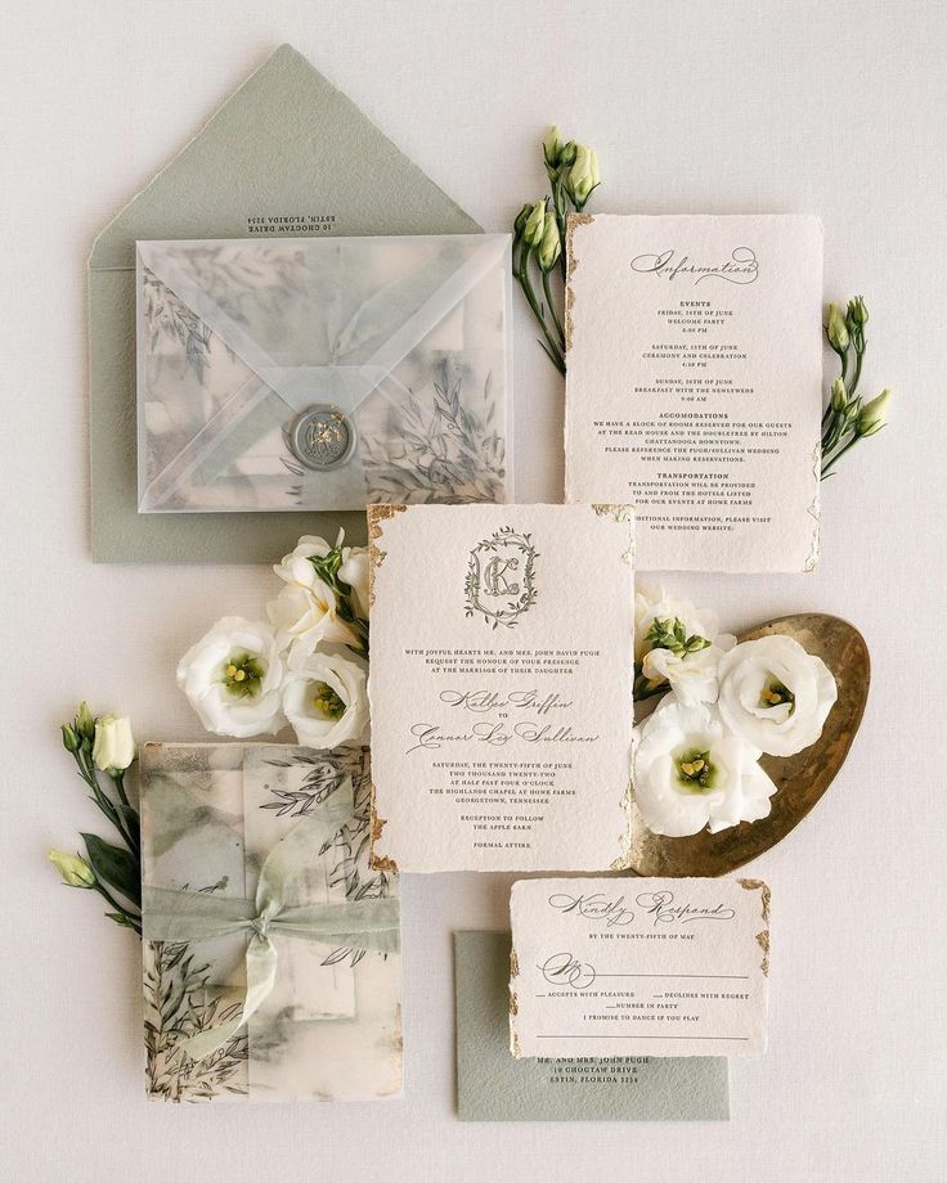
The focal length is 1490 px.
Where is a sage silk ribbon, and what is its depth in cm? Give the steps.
Position in the image: (268, 922)
Edges: (144, 938), (394, 899)
Size in the image = √((394 − 144)² + (938 − 899)²) = 253 px
True size ≈ 12.4 cm
Distance from the camera = focal length × true size / size in the image = 1490 × 12.4 / 253 = 73.0 cm
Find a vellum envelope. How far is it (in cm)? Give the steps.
Position in the image: (322, 373)
Edges: (139, 383), (507, 360)
Size in the image = √((507 − 139)² + (383 − 360)²) = 369 px
True size ≈ 17.8 cm
Distance from the camera = focal length × true size / size in the image = 1490 × 17.8 / 369 = 71.9 cm
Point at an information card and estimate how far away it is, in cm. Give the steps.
Position in the image: (698, 385)
Edges: (674, 217), (726, 570)
Size in the image = √((726 − 674)² + (570 − 217)²) = 357 px
True size ≈ 17.3 cm
Distance from the camera = focal length × true size / size in the image = 1490 × 17.3 / 357 = 72.2 cm
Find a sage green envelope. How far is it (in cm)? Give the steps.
Position in the image: (239, 196)
Edges: (120, 562), (321, 76)
Size in the image = √((321 − 120)² + (562 − 76)²) = 526 px
True size ≈ 25.8 cm
Distance from the camera = focal length × true size / size in the image = 1490 × 25.8 / 526 = 73.1 cm
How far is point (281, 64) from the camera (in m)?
0.73
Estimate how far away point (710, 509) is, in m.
0.73
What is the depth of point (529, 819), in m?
0.70
